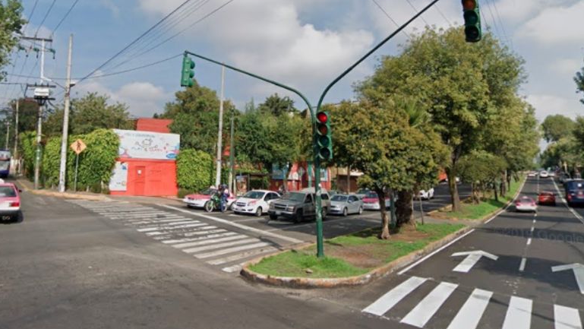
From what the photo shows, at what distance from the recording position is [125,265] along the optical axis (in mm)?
9957

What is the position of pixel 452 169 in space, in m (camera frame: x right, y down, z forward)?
(10.56, 0.34, 29.03)

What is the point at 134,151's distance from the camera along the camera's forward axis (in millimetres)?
32773

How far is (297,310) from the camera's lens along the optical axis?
24.8 feet

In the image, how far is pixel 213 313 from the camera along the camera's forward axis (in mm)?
6915

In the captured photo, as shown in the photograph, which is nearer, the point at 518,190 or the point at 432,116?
the point at 432,116

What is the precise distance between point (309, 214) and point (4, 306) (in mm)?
17984

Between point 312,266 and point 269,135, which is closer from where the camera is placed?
point 312,266

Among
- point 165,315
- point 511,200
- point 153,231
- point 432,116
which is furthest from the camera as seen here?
point 511,200

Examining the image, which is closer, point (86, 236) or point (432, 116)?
point (86, 236)

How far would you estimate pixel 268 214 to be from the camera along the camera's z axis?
76.9 feet

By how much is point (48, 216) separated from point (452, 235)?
17133 mm

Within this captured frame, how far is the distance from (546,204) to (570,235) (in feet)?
89.5

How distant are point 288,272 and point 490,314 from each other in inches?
164

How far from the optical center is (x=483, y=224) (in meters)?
26.2

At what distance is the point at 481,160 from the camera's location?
34.4m

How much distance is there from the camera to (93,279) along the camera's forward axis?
8.48m

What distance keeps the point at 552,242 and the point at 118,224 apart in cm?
1739

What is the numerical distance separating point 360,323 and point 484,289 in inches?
158

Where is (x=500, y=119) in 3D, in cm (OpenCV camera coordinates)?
(1260, -274, 2679)

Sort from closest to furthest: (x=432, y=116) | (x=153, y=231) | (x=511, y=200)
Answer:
(x=153, y=231), (x=432, y=116), (x=511, y=200)

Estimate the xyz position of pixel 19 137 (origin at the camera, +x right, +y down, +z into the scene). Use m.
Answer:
(-43.84, -4.38, 65.88)

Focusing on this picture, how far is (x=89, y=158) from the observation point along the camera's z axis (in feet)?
102
